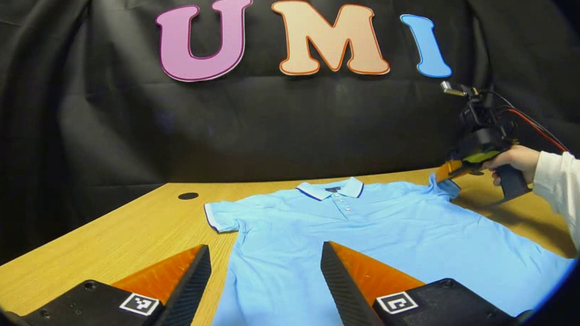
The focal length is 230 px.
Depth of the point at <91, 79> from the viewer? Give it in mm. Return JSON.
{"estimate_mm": 504}
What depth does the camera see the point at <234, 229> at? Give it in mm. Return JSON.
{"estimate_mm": 346}
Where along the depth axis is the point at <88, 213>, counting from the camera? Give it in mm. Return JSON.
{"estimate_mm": 557}
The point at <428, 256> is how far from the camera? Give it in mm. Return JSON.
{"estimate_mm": 217}
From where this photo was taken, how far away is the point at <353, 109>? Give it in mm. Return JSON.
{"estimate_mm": 625}
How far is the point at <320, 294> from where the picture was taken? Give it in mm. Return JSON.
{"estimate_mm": 190}
